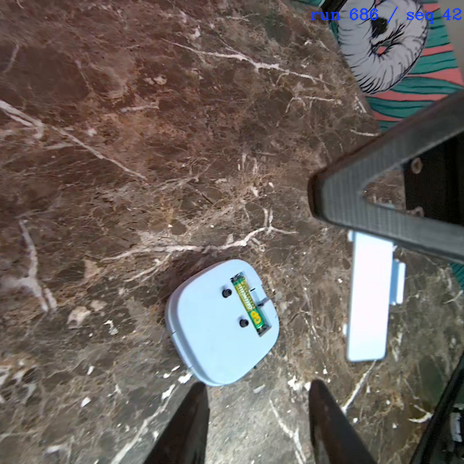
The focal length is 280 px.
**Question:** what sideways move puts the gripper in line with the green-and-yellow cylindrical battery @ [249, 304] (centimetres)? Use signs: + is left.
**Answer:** 0.6

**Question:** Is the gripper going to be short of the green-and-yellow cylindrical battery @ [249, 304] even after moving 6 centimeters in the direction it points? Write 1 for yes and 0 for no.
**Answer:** 1

